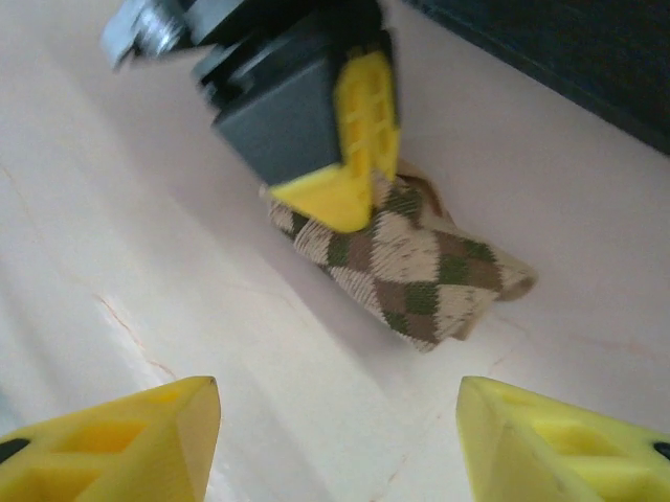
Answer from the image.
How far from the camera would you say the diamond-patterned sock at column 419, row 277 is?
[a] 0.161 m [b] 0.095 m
a
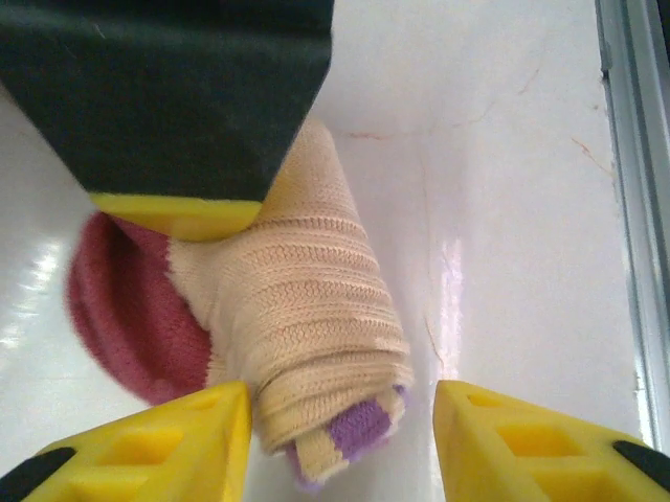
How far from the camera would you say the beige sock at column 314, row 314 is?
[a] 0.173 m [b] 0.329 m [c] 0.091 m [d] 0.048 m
c
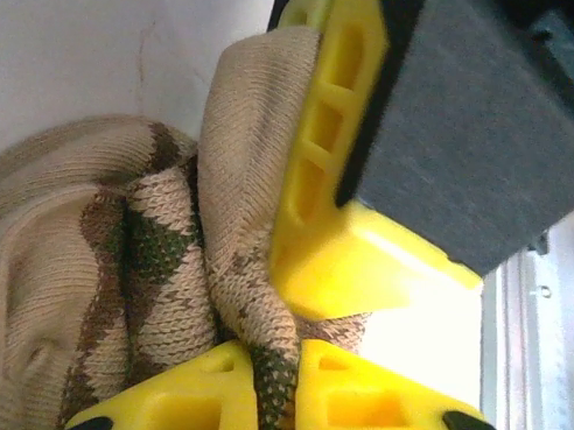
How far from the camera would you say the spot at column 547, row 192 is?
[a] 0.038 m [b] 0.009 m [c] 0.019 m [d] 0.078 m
d
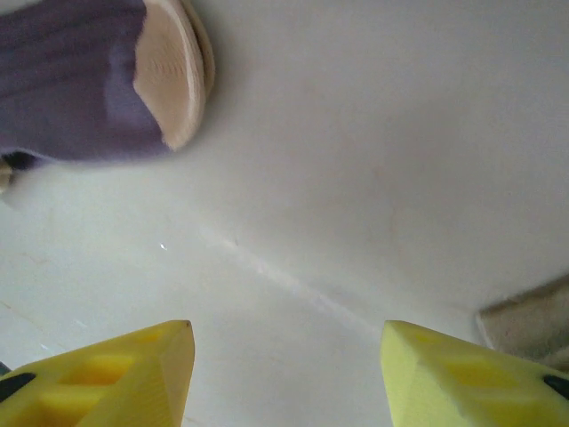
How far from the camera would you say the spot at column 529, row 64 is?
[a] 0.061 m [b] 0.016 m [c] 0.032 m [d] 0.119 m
d
